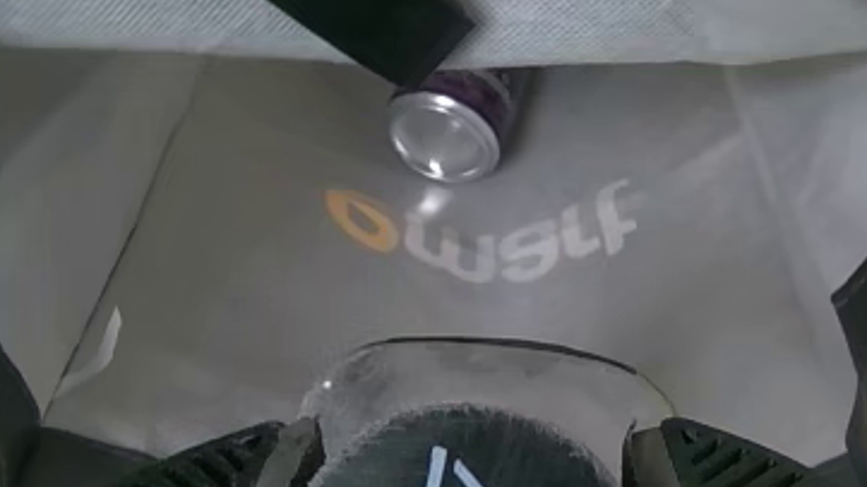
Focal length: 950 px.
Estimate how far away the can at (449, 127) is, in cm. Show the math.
Physical size ≈ 5.5 cm
Endpoints: (390, 127), (510, 127)
Apparent size = 510 − 390 = 120 px
Distance = focal length × physical size ÷ apparent size = 950 × 5.5 ÷ 120 = 43.5 cm
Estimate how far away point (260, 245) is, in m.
0.353
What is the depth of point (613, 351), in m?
0.375
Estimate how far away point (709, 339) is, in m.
0.335
